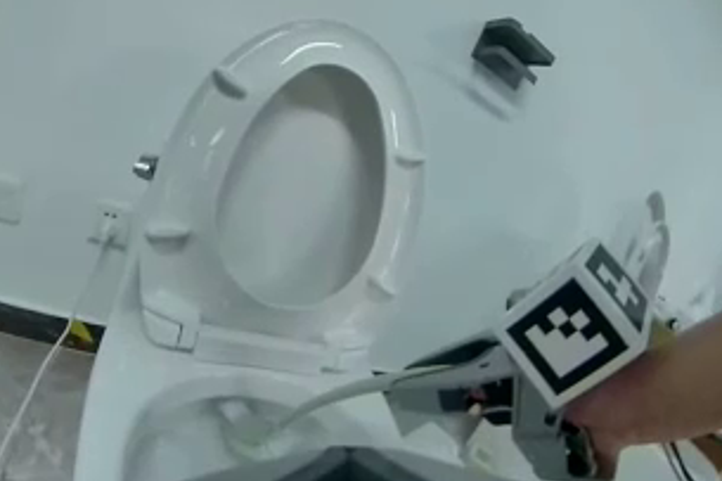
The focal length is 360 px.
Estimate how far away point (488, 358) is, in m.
0.250
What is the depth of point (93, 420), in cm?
27.4
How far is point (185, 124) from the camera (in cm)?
36.3
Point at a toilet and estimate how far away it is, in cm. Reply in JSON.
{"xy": [285, 200], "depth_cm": 48.2}
